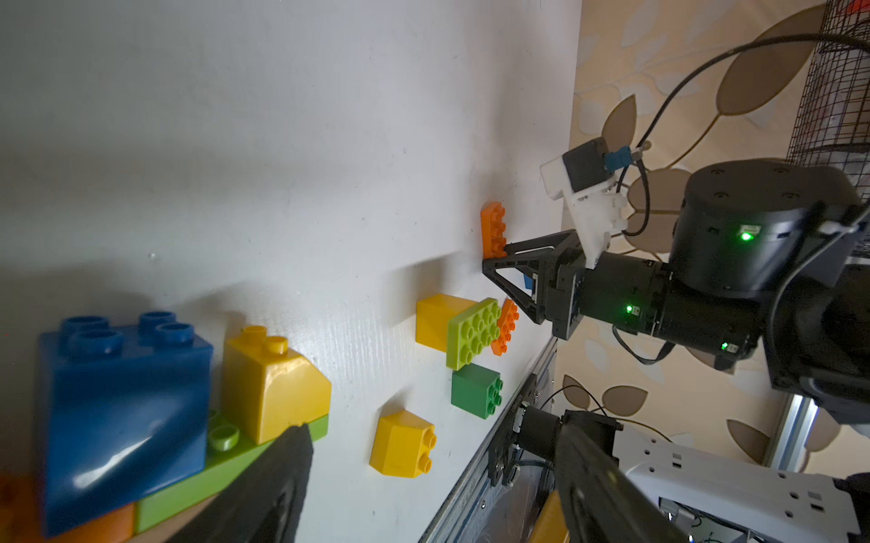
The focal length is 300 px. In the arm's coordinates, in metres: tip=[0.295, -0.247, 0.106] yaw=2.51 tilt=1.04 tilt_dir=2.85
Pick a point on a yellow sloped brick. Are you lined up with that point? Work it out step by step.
Yellow sloped brick: at (273, 380)
Going straight down, the gripper lands at: (316, 387)
Gap right in the image ≈ -0.017 m
Gap up in the image ≈ 0.010 m
Image right, in the arm's axes = (cos(yaw), sin(yaw)) = (cos(2.51), sin(2.51)) = (-0.807, 0.590)
Image up, in the arm's axes = (-sin(yaw), cos(yaw)) = (-0.590, -0.807)
Move = gap right * image right + gap up * image up = -0.017 * (-0.807, 0.590) + 0.010 * (-0.590, -0.807) = (0.008, -0.018) m
Goal = tip + move = (0.295, -0.247) + (0.008, -0.018) = (0.303, -0.265) m
Distance to move = sqrt(0.008^2 + (-0.018)^2) = 0.01970 m
Lined up (within 0.02 m)? 0.01970 < 0.02, so yes
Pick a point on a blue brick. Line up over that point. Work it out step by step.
Blue brick: at (122, 404)
Going straight down, the gripper lands at: (316, 387)
Gap right in the image ≈ -0.055 m
Gap up in the image ≈ 0.021 m (measured in the arm's xy plane; from this camera angle, the point appears below the landing spot)
Image right, in the arm's axes = (cos(yaw), sin(yaw)) = (cos(2.51), sin(2.51)) = (-0.807, 0.590)
Image up, in the arm's axes = (-sin(yaw), cos(yaw)) = (-0.590, -0.807)
Move = gap right * image right + gap up * image up = -0.055 * (-0.807, 0.590) + 0.021 * (-0.590, -0.807) = (0.032, -0.049) m
Goal = tip + move = (0.295, -0.247) + (0.032, -0.049) = (0.327, -0.296) m
Distance to move = sqrt(0.032^2 + (-0.049)^2) = 0.059 m
Lined up before moving (within 0.02 m)? 0.059 >= 0.02, so no
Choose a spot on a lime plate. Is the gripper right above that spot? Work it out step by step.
Lime plate: at (197, 489)
Going straight down, the gripper lands at: (316, 387)
Gap right in the image ≈ -0.043 m
Gap up in the image ≈ -0.013 m
Image right, in the arm's axes = (cos(yaw), sin(yaw)) = (cos(2.51), sin(2.51)) = (-0.807, 0.590)
Image up, in the arm's axes = (-sin(yaw), cos(yaw)) = (-0.590, -0.807)
Move = gap right * image right + gap up * image up = -0.043 * (-0.807, 0.590) + (-0.013) * (-0.590, -0.807) = (0.042, -0.015) m
Goal = tip + move = (0.295, -0.247) + (0.042, -0.015) = (0.337, -0.262) m
Distance to move = sqrt(0.042^2 + (-0.015)^2) = 0.045 m
Lined up (within 0.02 m)? 0.045 >= 0.02, so no
